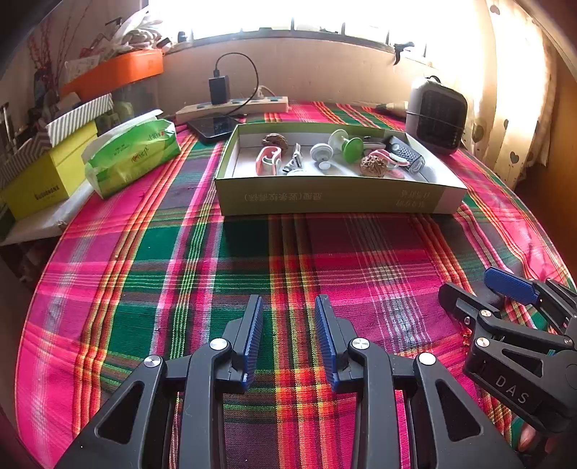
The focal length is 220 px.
How far away does the spot at (431, 130) sit from the point where this was shot in inches? Digits only. 11.4
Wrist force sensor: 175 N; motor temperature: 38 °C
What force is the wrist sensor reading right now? The wrist force sensor is reading 175 N.
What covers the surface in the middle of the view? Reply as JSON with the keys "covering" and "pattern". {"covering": "cloth", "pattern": "plaid"}
The green tissue pack @ (133, 155) — depth in inches? Digits only. 8.5
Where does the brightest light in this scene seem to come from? The window at the back
is the spot at (357, 113) further away than 30 inches from cam no
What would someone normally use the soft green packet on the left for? It holds tissues for wiping hands, faces or small spills.
Are the camera and the spot at (430, 140) more than 6 inches apart? yes
